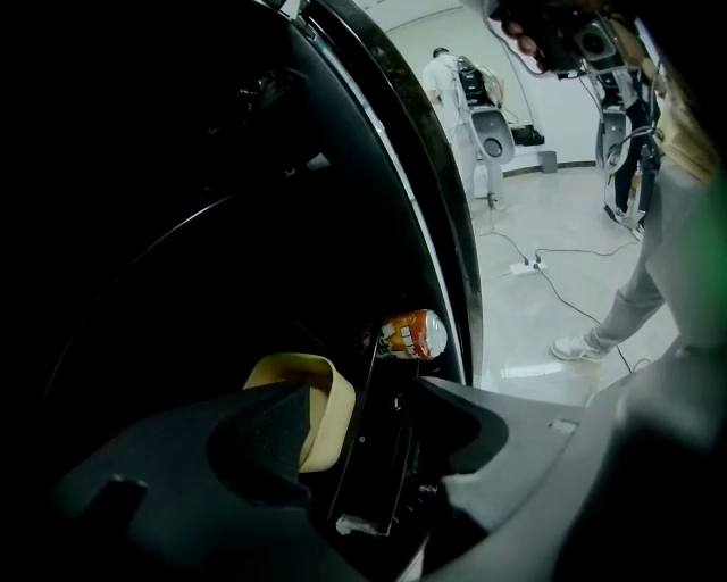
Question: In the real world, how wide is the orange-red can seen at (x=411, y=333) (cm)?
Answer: Around 6 centimeters across.

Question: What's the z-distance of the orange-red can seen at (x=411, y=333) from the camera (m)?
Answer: About 0.19 meters from the camera.

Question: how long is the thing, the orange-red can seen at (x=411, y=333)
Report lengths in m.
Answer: Best guess, 0.08 meters.

